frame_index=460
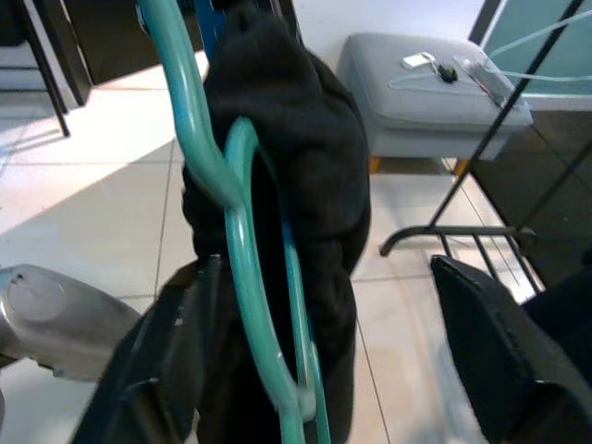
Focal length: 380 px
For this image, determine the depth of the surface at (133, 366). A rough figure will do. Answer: Around 3 inches
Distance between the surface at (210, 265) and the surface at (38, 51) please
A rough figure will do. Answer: Around 48 inches
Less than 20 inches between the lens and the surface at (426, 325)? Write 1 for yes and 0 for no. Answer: 0
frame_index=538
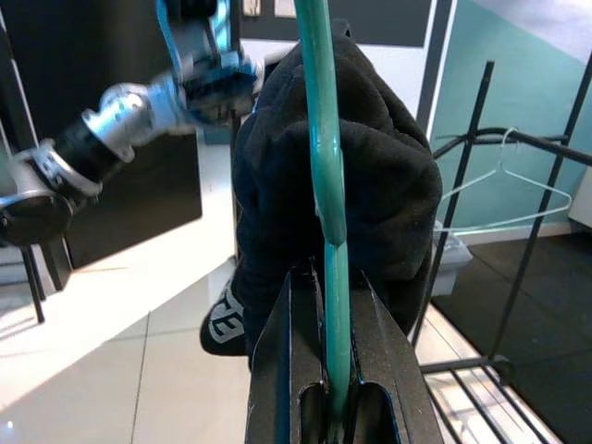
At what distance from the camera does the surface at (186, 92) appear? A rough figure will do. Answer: Around 13 inches
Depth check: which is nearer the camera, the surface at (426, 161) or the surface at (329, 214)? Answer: The surface at (329, 214)
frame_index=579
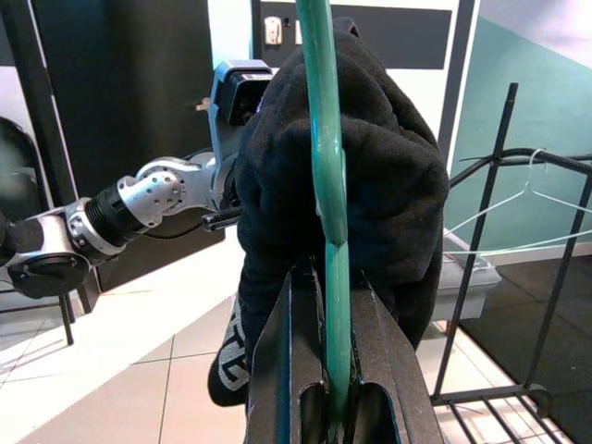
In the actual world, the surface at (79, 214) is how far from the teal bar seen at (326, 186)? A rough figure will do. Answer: Around 14 inches
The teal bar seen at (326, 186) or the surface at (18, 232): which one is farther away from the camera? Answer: The surface at (18, 232)
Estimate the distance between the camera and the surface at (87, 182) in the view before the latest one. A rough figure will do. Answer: Around 14 inches
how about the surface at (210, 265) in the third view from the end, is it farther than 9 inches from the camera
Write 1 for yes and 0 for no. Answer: 0
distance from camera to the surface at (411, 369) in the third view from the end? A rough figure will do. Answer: Around 36 inches
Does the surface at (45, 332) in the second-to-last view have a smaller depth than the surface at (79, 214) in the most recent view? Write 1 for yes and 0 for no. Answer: 0
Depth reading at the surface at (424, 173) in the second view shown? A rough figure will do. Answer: Around 4 inches
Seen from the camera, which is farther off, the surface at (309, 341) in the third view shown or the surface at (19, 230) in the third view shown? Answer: The surface at (19, 230) in the third view shown
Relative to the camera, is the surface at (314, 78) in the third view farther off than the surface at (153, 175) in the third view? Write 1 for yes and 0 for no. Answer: 0
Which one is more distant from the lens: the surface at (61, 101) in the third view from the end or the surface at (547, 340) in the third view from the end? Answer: The surface at (61, 101) in the third view from the end
